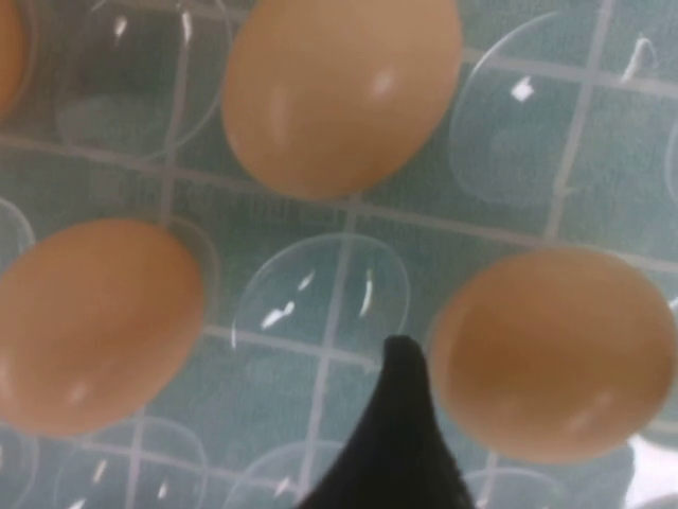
(1) Distance between the point at 68,367 and the point at 145,491 please
(in centimeters) Just the number.
Solution: 6.7
(2) Distance between the point at 292,473 and the point at 425,229 please
(in centimeters) Just the number.
Solution: 7.6
(3) Distance between the point at 89,480 and the point at 241,345 please
(in centimeters) Just the number.
Solution: 6.1
(4) How far does the camera sit from the point at 241,345? (in centimeters) Just the number.
Solution: 17.0
(5) Which object, the point at 68,367 or the point at 425,229, has more distance to the camera?
Solution: point at 425,229
(6) How far away does the point at 89,480 sit from the point where this was shot? (in centimeters) Just the number.
Solution: 18.2
(7) Can you tell how far the point at 145,491 is from the camera? (in centimeters) Just the number.
Solution: 18.2
(8) What depth would a depth sensor at the camera report for the point at 292,473? (in centimeters) Just the number.
Solution: 17.6
